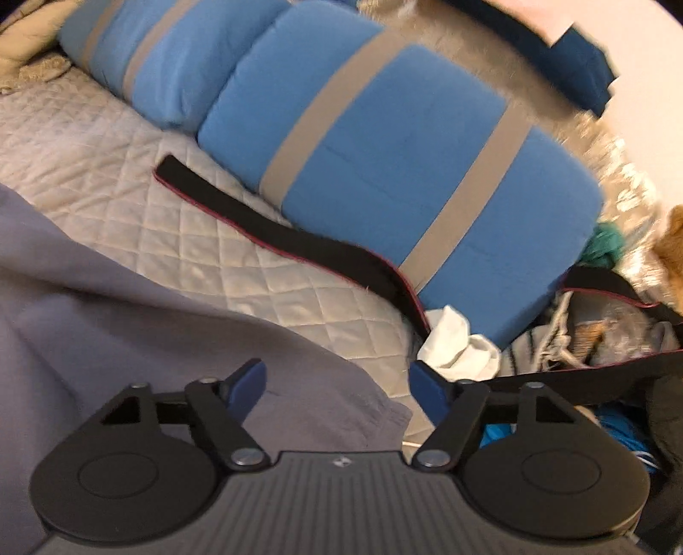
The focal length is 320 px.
> For this image, determine the depth of pixel (176, 156). In cm, please.
38.9
> What's the range from the camera to pixel (241, 212)? In cm, please.
37.7
> Which is nearer to us in this shot, pixel (414, 21) or pixel (588, 215)?
pixel (588, 215)
> How far apart, point to point, are pixel (264, 96) and pixel (150, 167)? In cm, please.
18.7
> Estimate the distance between the camera and pixel (398, 315). In cm, please.
37.3
> Quick one: depth of pixel (264, 96)? In cm, please.
37.6
> Tell me how far into the scene pixel (150, 167) sits, measured from the camera. In cm, please.
35.1
